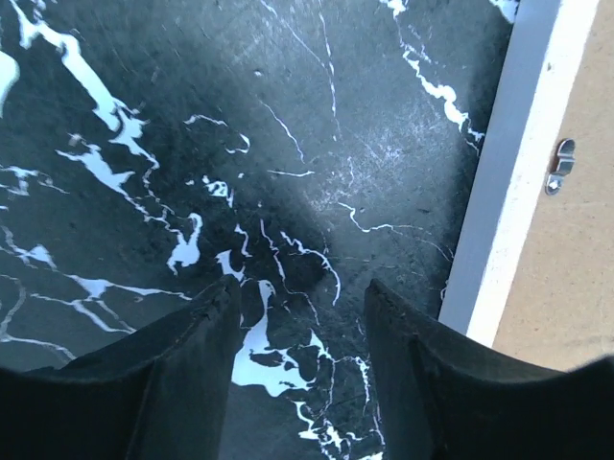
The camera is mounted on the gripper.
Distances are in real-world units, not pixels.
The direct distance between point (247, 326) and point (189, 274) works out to 0.032 metres.
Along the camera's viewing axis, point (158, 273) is 0.152 metres out.
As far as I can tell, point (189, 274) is 0.155 metres from the camera.
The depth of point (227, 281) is 0.137 metres.
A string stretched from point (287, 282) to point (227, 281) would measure 0.034 metres.
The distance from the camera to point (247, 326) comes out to 0.167 metres.
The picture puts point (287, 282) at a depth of 0.166 metres.
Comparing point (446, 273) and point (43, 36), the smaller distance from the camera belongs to point (43, 36).
